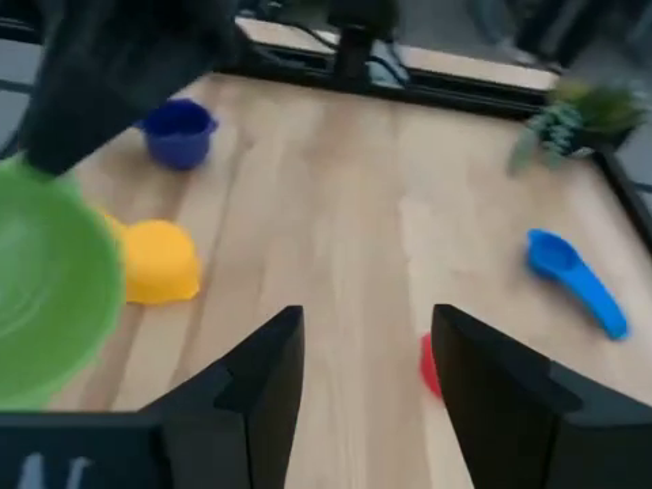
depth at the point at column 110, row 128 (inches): 5.8
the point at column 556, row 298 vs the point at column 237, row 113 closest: point at column 556, row 298
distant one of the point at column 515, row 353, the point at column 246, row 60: point at column 246, row 60
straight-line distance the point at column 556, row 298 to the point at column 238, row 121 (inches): 16.4
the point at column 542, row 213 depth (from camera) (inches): 20.8
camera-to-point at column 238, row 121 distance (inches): 21.7
